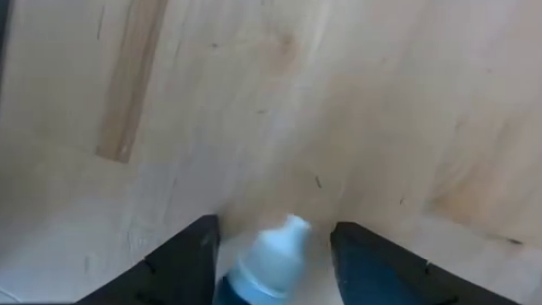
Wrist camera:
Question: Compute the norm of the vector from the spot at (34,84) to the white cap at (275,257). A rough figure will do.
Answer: Roughly 3 in

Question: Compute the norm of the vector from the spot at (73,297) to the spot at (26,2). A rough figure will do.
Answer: Roughly 4 in

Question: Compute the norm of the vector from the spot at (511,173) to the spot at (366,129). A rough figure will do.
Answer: Roughly 2 in

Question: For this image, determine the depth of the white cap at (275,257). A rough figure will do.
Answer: Roughly 4 in

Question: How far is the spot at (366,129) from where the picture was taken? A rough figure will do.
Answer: Roughly 4 in

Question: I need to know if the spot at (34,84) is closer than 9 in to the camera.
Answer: Yep

